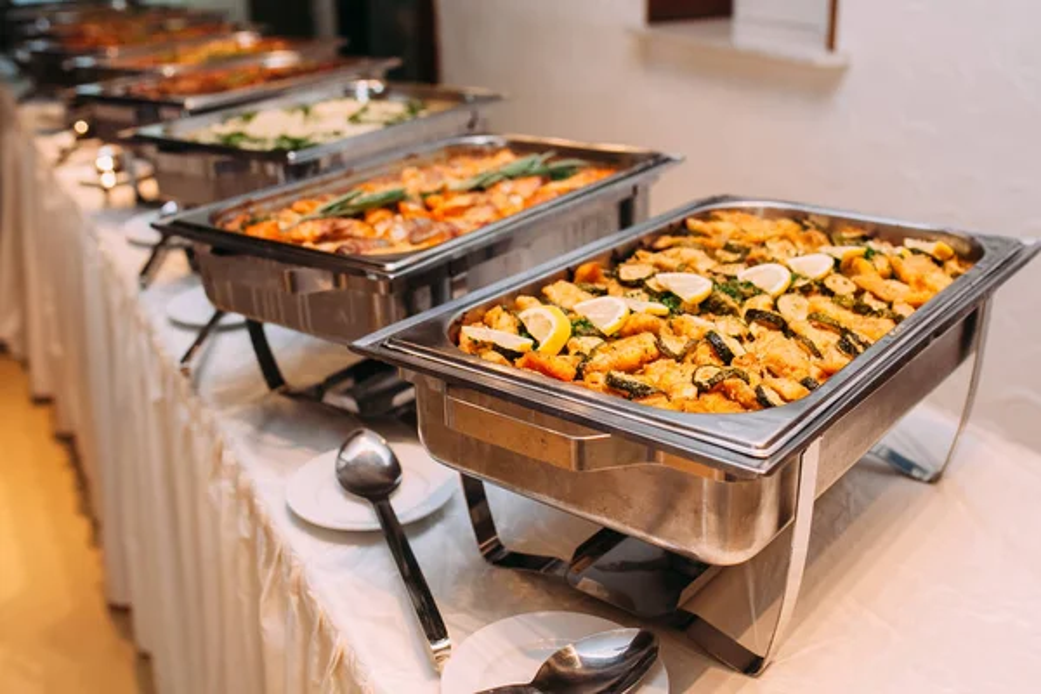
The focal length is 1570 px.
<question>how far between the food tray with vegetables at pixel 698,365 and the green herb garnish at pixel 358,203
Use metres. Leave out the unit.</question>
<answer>0.59</answer>
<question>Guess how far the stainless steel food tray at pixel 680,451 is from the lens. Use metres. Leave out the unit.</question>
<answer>1.13</answer>
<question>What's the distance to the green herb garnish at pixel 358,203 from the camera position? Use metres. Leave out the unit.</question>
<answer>1.77</answer>
